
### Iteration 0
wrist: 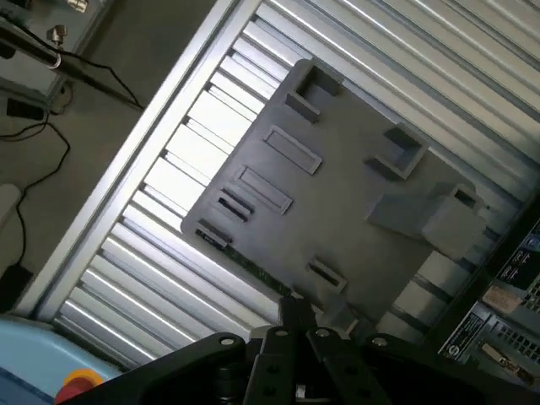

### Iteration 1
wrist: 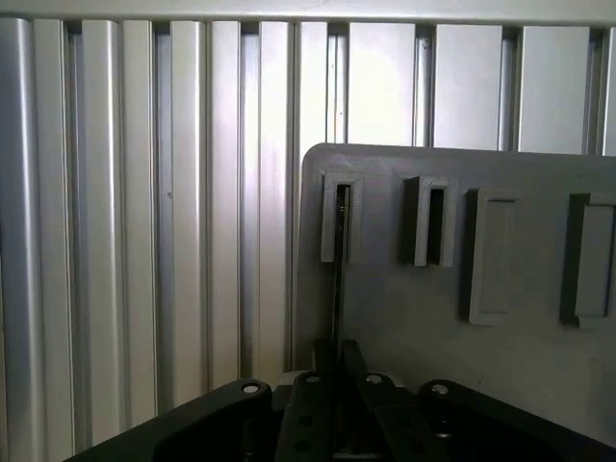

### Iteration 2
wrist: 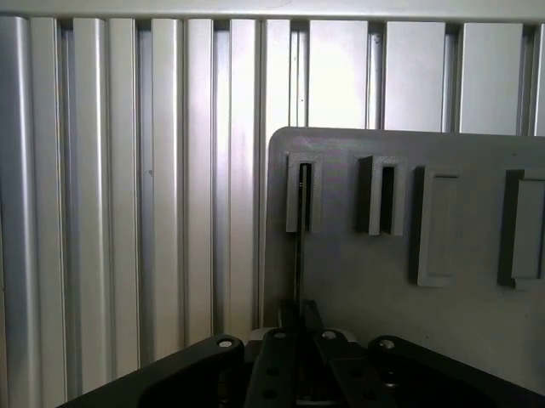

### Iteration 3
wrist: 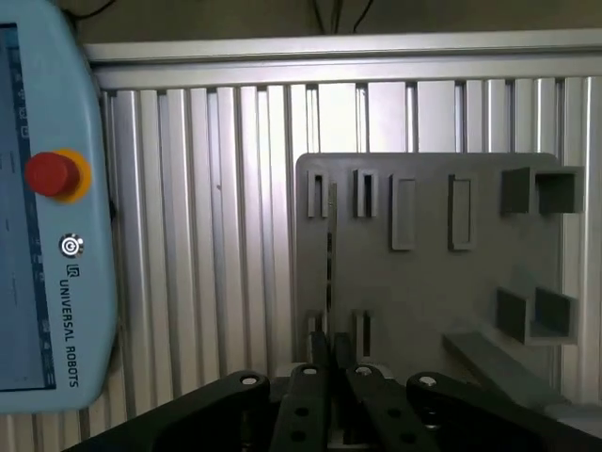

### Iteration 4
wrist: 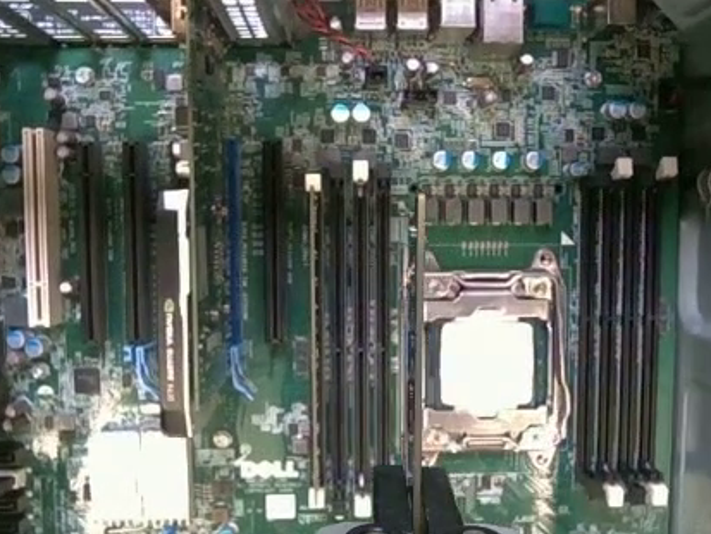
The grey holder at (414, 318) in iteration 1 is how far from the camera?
The grey holder at (414, 318) in iteration 1 sits about 17.0 cm away.

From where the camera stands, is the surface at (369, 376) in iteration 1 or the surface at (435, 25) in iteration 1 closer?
Pretty sure it's the surface at (369, 376) in iteration 1.

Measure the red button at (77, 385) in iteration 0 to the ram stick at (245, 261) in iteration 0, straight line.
My estimate is 18.0 cm.

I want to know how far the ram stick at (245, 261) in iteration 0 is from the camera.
The ram stick at (245, 261) in iteration 0 sits about 31.6 cm away.

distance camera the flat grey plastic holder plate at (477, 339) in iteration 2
Maybe 17.1 cm.

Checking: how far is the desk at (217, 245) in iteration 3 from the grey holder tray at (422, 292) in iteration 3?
approx 17.0 cm

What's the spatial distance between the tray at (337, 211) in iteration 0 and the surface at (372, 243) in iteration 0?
About 4.7 cm, straight-line.

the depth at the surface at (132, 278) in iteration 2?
Roughly 17.9 cm.

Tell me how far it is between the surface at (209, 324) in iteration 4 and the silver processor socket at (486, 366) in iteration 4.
I'd say 12.7 cm.

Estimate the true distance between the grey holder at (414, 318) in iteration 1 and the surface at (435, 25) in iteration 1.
Estimated: 13.3 cm.

